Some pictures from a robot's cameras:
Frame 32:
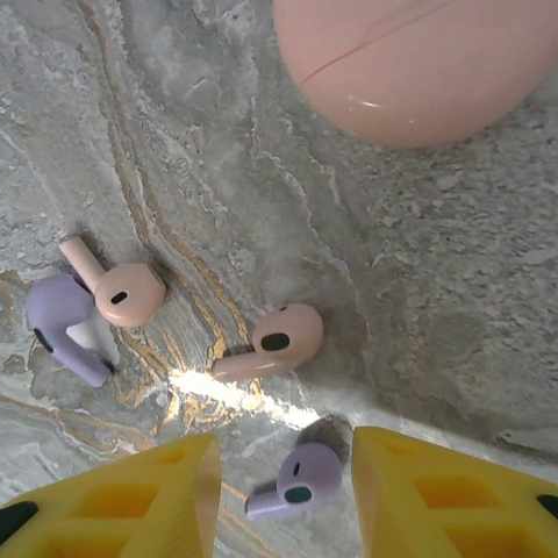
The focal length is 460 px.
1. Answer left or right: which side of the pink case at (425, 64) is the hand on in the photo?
left
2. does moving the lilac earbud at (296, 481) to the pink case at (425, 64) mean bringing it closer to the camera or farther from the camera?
closer
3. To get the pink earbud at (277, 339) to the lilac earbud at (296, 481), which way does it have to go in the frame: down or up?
down
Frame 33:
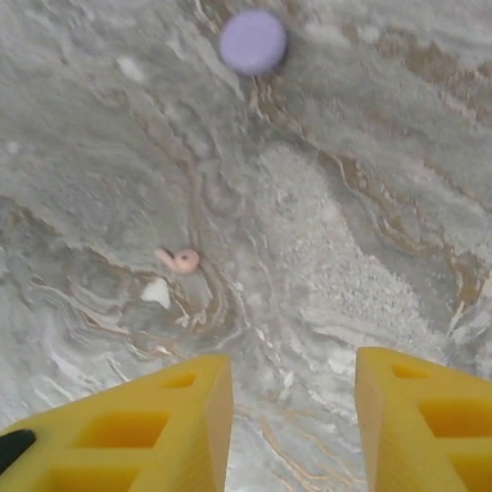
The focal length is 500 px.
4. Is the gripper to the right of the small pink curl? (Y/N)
Y
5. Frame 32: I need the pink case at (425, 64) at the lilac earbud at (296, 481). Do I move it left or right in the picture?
left
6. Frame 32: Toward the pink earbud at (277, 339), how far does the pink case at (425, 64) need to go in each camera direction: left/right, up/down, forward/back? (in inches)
left 0.9, then down 1.8, then forward 0.9
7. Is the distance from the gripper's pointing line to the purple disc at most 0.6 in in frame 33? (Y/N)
N
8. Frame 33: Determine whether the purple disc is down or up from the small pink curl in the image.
up
